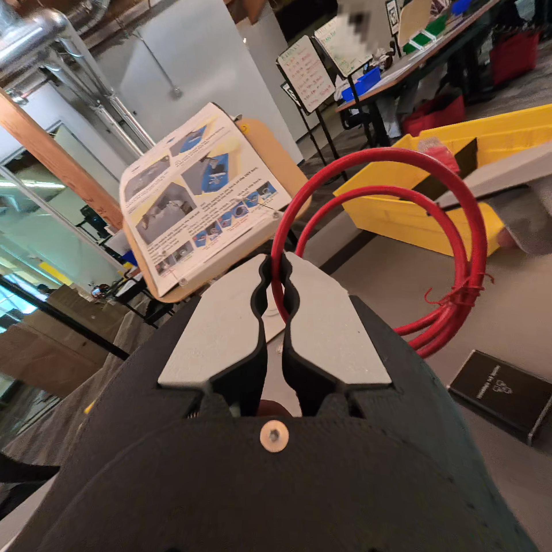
Query: How far away does the spot at pixel [242, 61] sit from the point where this was shot, in feet? A rough figure will do. Spell it out.
Result: Thirteen feet
Query: Where along the depth axis is the spot at pixel [79, 414], counting from the camera, in feet? A rough figure will do. Spell it out.
Result: Seven feet
Query: how about the spot at pixel [107, 326], is it farther than 23 feet from the camera
Reply YES or NO.
Result: NO
Query: From where this photo was taken, how far away is the spot at pixel [51, 80], in feet? A rough figure will do. Spell it out.
Result: Nine feet
Query: Give me the range from the camera to the spot at pixel [180, 90]. I need it in feet. A rough figure will do. Spell it out.
Result: Twelve feet
